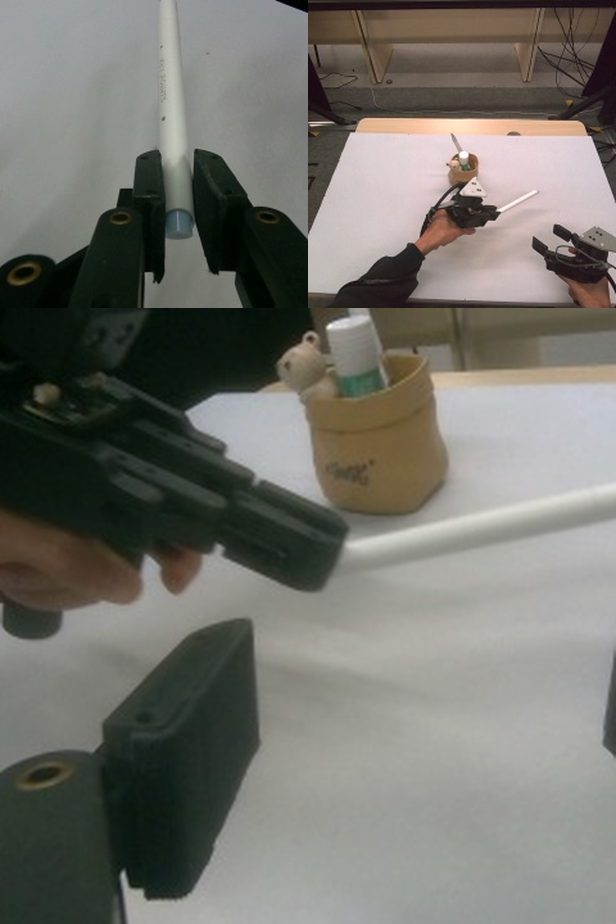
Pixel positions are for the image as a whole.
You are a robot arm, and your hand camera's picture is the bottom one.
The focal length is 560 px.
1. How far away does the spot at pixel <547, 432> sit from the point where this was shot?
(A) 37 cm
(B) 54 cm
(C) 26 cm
A
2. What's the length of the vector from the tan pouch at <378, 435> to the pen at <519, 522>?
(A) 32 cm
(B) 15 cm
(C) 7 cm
B
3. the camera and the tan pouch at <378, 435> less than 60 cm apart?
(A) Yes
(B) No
A
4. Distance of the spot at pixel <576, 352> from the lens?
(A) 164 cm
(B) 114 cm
A
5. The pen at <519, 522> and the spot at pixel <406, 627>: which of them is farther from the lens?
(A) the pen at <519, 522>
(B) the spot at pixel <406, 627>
B
